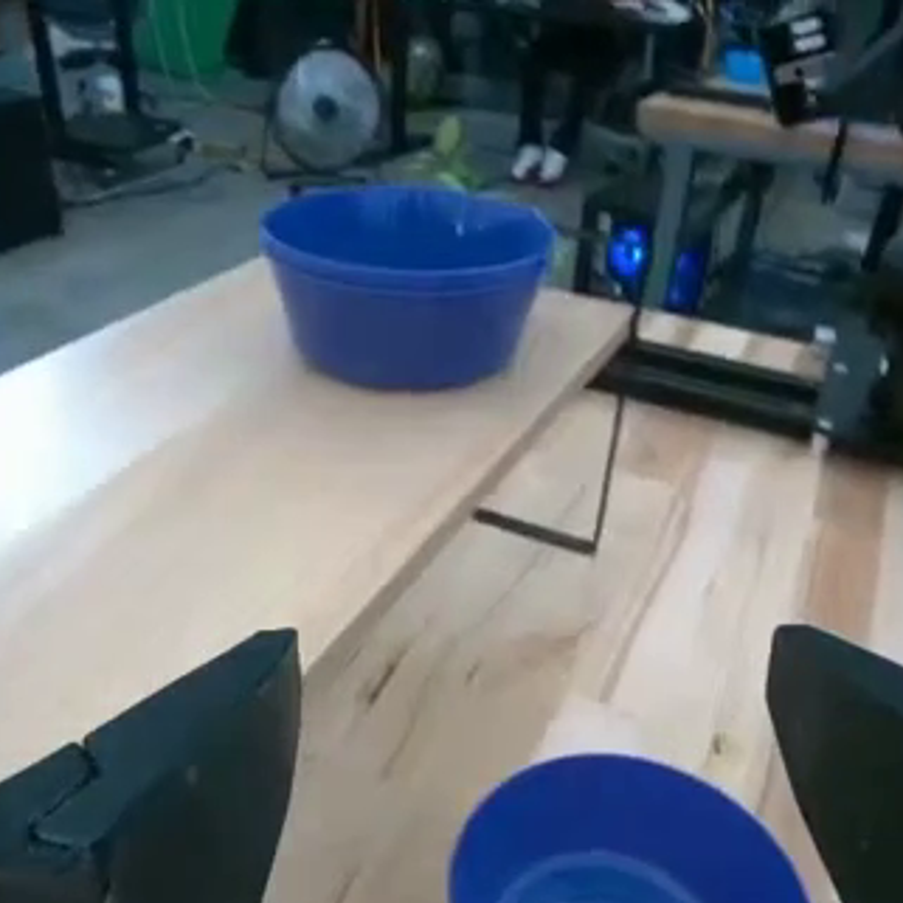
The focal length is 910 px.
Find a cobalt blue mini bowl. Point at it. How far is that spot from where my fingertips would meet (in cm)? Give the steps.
Where the fingertips would meet: at (545, 675), depth ~ 11.0 cm
Cobalt blue mini bowl: at (395, 319), depth ~ 34.5 cm
Ahead = object depth - fingertip depth = 34.5 - 11.0 = 23.5 cm
Right of the fingertips ~ -3.5 cm
Down from the fingertips ~ -9.4 cm
Straight-line distance = sqrt(ahead**2 + right**2 + down**2) = sqrt(23.5**2 + (-3.5)**2 + (-9.4)**2) = 25.6 cm
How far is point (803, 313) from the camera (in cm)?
261.9
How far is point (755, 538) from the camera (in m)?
0.57
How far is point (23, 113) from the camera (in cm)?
320.5
